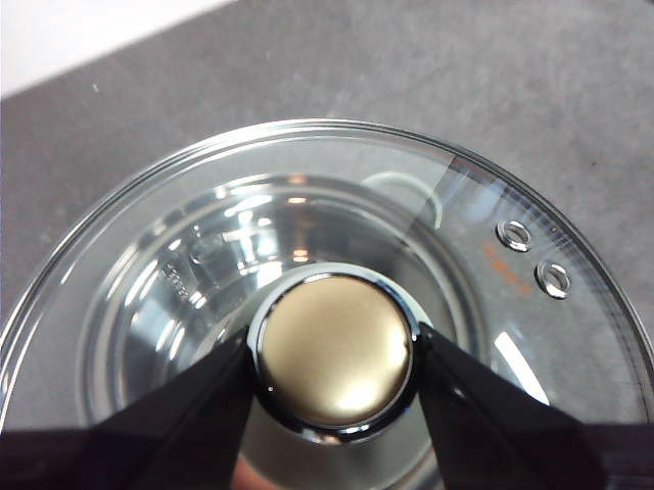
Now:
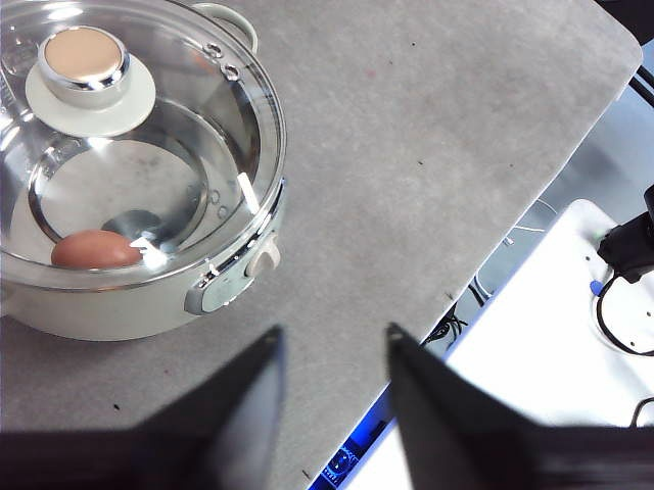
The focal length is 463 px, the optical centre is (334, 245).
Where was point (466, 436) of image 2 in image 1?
on the gripper
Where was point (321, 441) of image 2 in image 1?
out of view
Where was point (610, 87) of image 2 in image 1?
out of view
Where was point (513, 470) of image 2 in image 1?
on the gripper
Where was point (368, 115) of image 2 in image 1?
hidden
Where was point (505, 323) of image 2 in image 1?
out of view
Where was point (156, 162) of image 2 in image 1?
hidden
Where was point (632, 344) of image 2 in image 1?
out of view
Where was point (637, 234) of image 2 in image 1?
out of view
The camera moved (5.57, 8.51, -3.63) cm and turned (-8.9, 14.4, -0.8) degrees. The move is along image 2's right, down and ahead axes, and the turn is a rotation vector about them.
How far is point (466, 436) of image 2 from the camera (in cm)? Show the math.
In image 1: it moves with the camera, so can't triangulate
Depth by eye ≈ 7.5 cm
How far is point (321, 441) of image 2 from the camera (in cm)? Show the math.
In image 1: out of view, so can't triangulate
Depth by eye ≈ 38.6 cm
